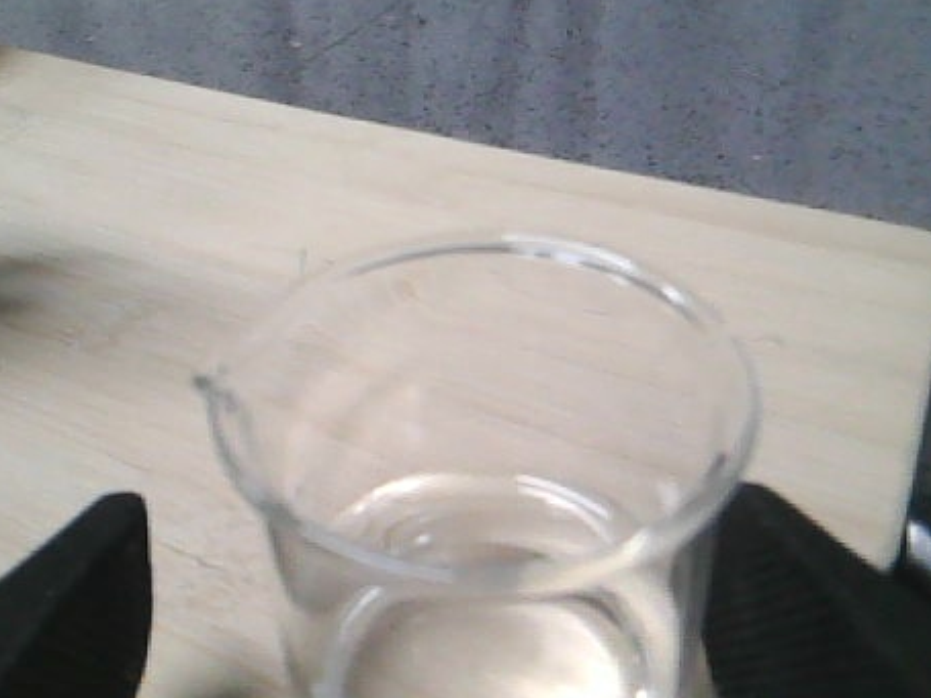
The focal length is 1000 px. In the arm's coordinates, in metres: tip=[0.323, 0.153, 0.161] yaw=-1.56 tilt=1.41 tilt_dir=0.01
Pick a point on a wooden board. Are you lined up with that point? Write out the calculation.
Wooden board: at (101, 220)
Where the gripper would land if it went straight down: (459, 677)
Gap right in the picture: about -0.082 m
Gap up in the picture: about 0.134 m
Picture right, in the arm's axes = (cos(yaw), sin(yaw)) = (cos(-1.56), sin(-1.56)) = (0.011, -1.000)
Picture up, in the arm's axes = (-sin(yaw), cos(yaw)) = (1.000, 0.011)
Move = gap right * picture right + gap up * picture up = -0.082 * (0.011, -1.000) + 0.134 * (1.000, 0.011) = (0.133, 0.083) m
Goal = tip + move = (0.323, 0.153) + (0.133, 0.083) = (0.456, 0.236) m
Length of the move = sqrt(0.133^2 + 0.083^2) = 0.157 m
Lined up (within 0.02 m)? 0.157 >= 0.02, so no
